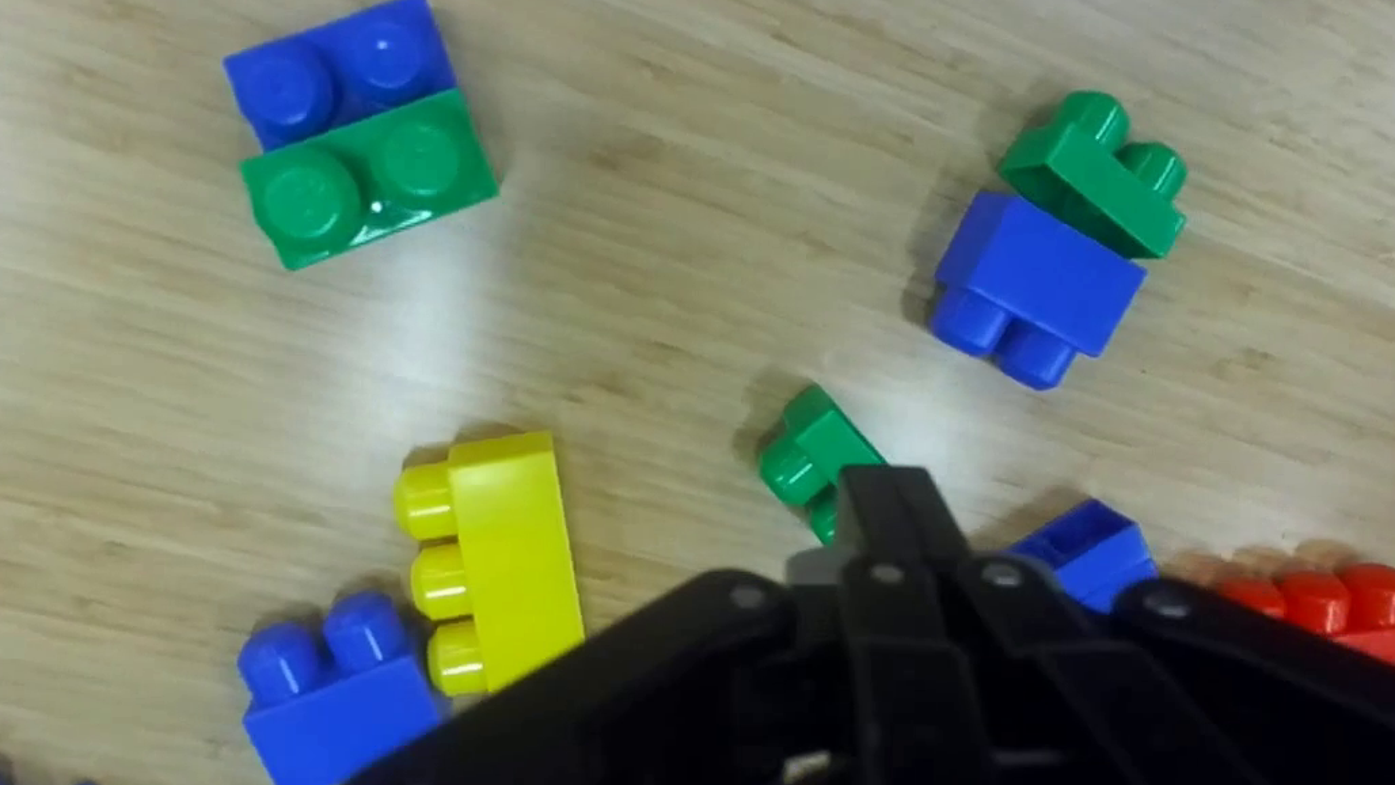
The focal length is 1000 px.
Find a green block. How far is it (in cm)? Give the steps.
Position in the image: (832, 443)
Edge pixels: (779, 500), (854, 425)
Apparent span = √((854 - 779)² + (500 - 425)²) = 106 px
Physical span ≈ 3.9 cm
Distance from the camera = focal length × physical span / apparent span = 1000 × 3.9 / 106 = 36.8 cm
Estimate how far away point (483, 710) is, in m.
0.098
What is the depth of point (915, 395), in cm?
39.9
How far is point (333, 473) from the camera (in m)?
0.365
